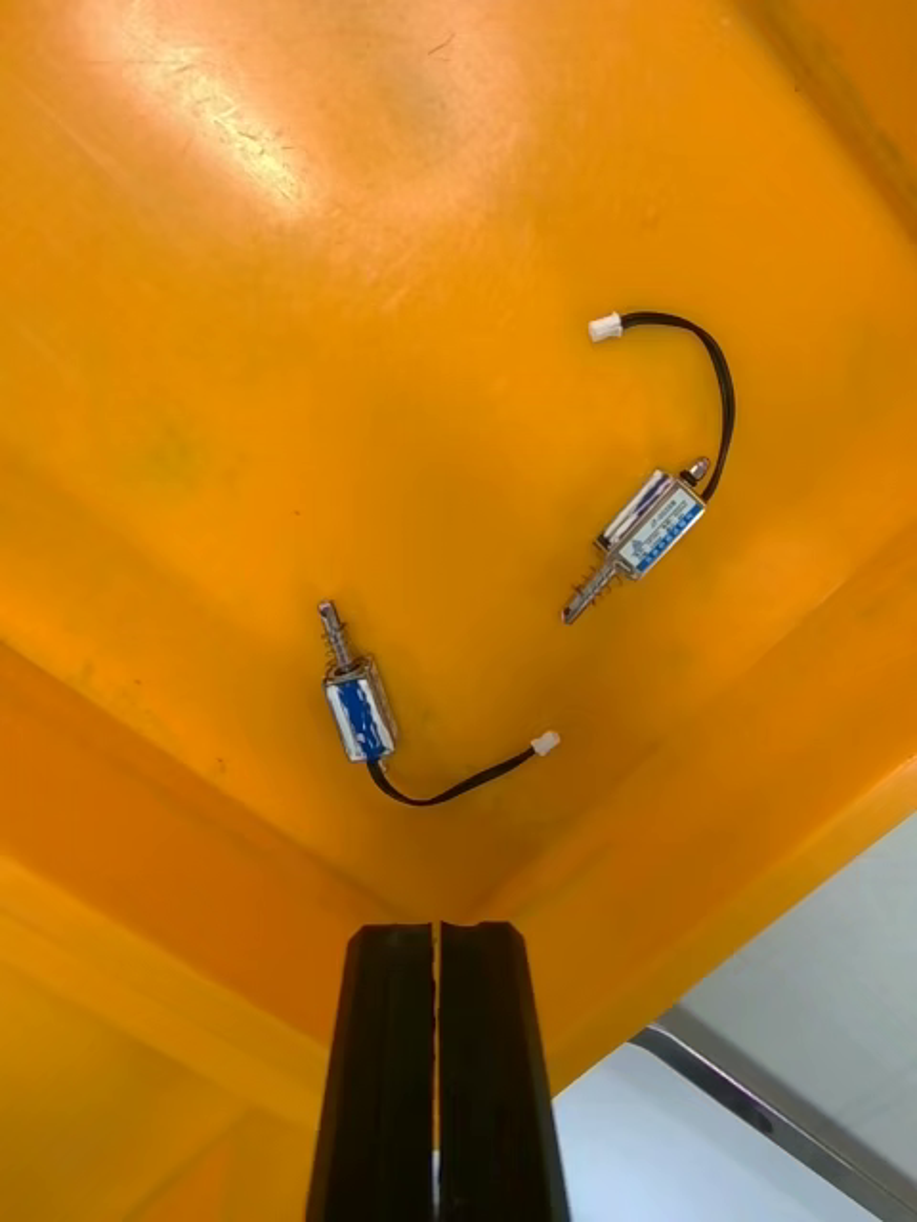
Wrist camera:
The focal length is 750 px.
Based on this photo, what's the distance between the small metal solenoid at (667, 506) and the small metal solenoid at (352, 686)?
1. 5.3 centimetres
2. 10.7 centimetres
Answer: 2
